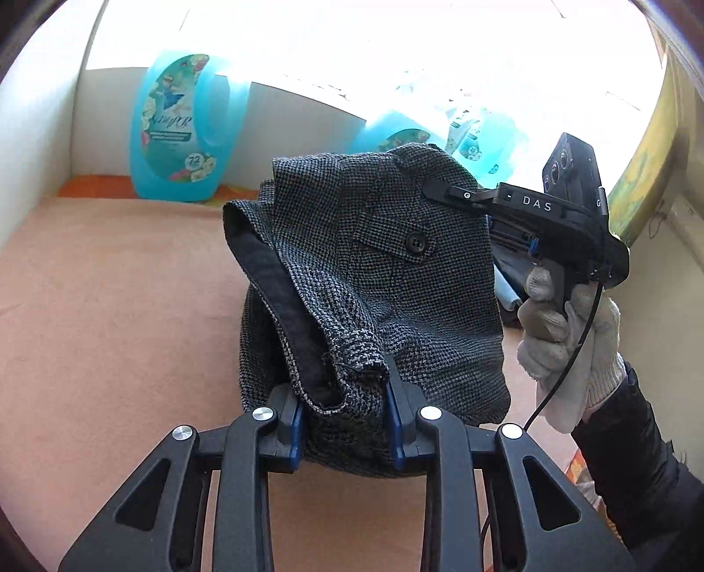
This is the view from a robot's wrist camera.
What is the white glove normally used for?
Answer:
Protecting the hand
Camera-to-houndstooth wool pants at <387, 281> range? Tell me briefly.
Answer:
0.18 metres.
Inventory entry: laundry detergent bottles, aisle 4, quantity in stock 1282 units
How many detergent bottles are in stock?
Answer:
The inventory lists 1282 units in stock.
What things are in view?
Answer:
In view are a dark checked garment with a button, light blue bottles, a black gripper, a handheld device marked DAS, a gloved hand and a brownish-pink surface.
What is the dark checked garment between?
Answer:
The dark checked garment is between the jaws of the gripper in the foreground.
